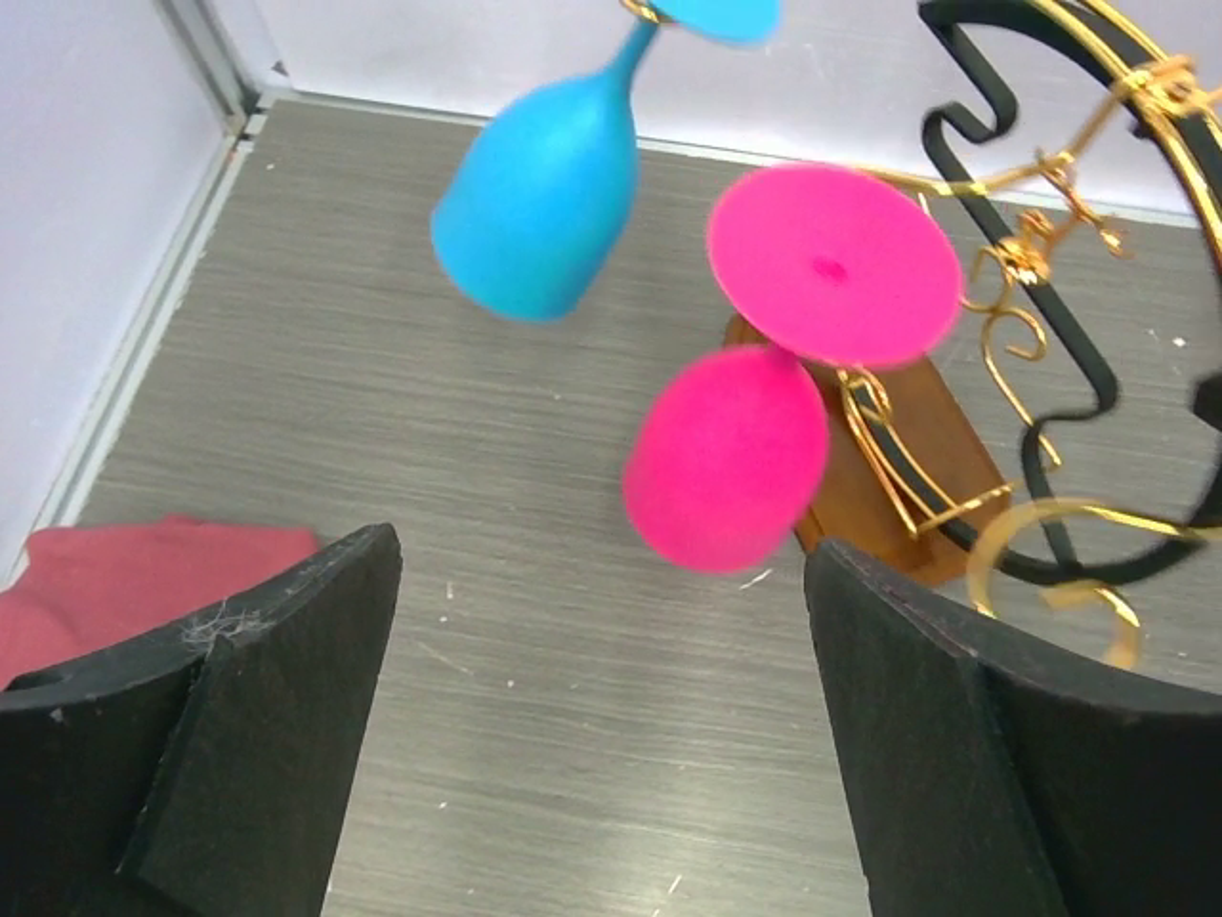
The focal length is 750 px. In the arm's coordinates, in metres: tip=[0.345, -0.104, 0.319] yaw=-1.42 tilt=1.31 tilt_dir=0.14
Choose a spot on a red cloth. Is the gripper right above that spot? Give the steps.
Red cloth: at (96, 587)
Spot straight below the gripper: (592, 714)
Gap right in the picture: about -0.287 m
Gap up in the picture: about 0.064 m
Picture right, in the arm's axes = (cos(yaw), sin(yaw)) = (cos(-1.42), sin(-1.42)) = (0.150, -0.989)
Picture up, in the arm's axes = (-sin(yaw), cos(yaw)) = (0.989, 0.150)
Move = gap right * picture right + gap up * picture up = -0.287 * (0.150, -0.989) + 0.064 * (0.989, 0.150) = (0.020, 0.293) m
Goal = tip + move = (0.345, -0.104) + (0.020, 0.293) = (0.365, 0.189) m
Length of the move = sqrt(0.020^2 + 0.293^2) = 0.294 m
Lined up (within 0.02 m)? 0.294 >= 0.02, so no
